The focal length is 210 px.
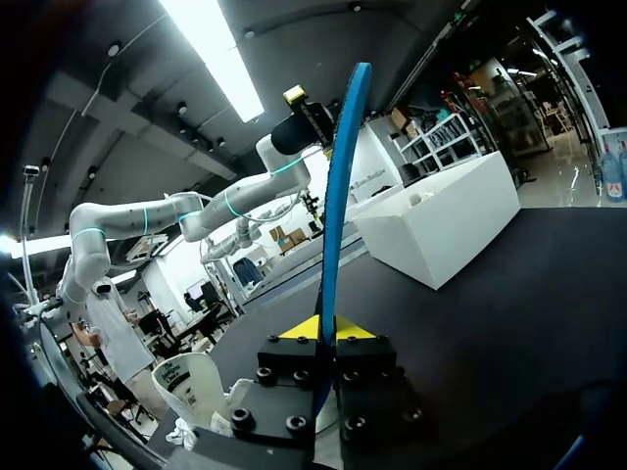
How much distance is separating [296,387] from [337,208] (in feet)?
0.240

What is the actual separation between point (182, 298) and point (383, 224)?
5.818 meters

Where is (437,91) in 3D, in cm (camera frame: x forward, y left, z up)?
(225.3, -171.1, 234.5)

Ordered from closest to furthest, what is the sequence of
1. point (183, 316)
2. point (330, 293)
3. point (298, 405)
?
point (298, 405), point (330, 293), point (183, 316)

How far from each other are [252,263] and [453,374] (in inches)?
148.66

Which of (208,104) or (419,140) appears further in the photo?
(419,140)

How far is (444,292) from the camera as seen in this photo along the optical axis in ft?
0.923

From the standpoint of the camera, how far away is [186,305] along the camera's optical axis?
432.5 centimetres

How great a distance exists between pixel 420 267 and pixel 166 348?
456.3 centimetres

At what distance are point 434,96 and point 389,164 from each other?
7.031 feet

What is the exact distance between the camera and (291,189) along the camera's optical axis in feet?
1.747

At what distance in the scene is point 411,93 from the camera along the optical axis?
3372 mm

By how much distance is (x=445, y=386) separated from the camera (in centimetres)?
13.8

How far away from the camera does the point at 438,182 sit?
54.1 cm

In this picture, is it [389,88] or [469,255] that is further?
[389,88]

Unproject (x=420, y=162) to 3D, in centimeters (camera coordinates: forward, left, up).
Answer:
(406.4, -208.0, 177.8)

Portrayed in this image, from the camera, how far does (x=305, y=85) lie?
10.045ft

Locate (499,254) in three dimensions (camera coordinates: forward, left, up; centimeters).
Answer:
(25.8, -28.7, -2.2)

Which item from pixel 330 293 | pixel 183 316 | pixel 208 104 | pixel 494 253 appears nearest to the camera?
pixel 330 293

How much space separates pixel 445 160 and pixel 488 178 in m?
4.067

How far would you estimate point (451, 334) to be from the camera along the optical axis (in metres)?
0.198

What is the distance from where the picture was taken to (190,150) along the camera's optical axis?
2.461 meters

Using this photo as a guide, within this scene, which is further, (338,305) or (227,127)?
(227,127)
